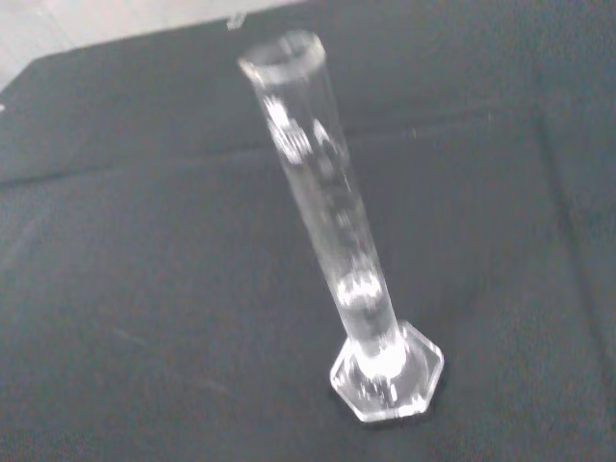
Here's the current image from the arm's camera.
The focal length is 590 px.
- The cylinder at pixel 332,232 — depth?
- Its depth is about 24.0 centimeters.
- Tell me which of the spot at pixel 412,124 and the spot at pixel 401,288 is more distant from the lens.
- The spot at pixel 412,124, I'd say.
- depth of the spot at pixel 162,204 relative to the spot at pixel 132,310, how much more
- It's 9.1 centimeters farther away.
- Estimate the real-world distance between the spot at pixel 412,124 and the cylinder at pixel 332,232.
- I'd say 28.4 centimeters.
